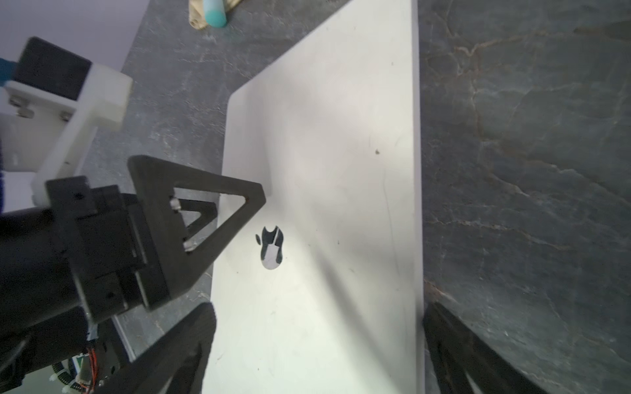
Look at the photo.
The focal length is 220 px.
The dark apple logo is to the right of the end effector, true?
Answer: no
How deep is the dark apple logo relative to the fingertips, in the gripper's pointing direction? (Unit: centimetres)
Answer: The fingertips would draw even with the dark apple logo after a forward move of 8.0 centimeters.
